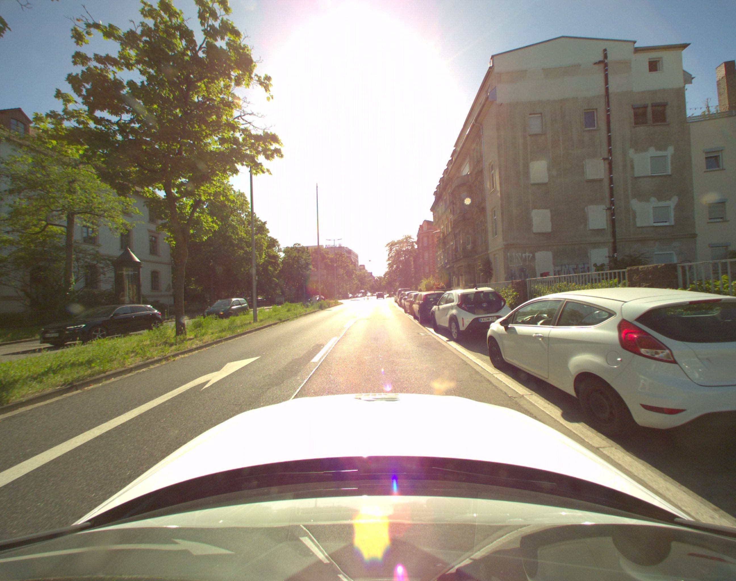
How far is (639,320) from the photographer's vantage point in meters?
2.67

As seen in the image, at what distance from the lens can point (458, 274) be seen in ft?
101

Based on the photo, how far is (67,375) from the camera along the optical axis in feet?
16.2

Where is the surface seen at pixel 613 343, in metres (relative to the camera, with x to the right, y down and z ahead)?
(2.42, 0.55, 2.77)

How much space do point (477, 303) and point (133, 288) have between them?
23146 mm

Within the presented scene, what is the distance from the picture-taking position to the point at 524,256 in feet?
67.1

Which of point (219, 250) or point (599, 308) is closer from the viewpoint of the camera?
point (599, 308)

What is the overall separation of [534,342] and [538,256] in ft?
63.9

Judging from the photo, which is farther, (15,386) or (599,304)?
(15,386)

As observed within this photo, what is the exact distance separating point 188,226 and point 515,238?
66.6 ft

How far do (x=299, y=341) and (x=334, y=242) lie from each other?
31.2 m

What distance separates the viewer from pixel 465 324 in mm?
7867

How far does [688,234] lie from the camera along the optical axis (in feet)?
65.0

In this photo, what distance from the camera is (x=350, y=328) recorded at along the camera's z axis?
11.6m

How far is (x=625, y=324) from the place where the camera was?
2782 millimetres

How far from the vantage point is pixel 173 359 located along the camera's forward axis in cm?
649

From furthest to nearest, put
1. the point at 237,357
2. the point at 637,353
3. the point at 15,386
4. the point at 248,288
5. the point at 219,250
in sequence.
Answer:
the point at 248,288
the point at 219,250
the point at 237,357
the point at 15,386
the point at 637,353

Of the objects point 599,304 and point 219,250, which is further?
point 219,250

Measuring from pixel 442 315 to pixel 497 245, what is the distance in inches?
584

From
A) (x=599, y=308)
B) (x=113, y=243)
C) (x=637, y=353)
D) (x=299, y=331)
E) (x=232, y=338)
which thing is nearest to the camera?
(x=637, y=353)

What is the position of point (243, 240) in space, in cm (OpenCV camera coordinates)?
(-1900, -702, 4048)

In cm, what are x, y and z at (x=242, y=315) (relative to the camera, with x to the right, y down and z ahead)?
(-805, 162, 1702)

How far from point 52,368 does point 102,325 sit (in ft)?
23.6
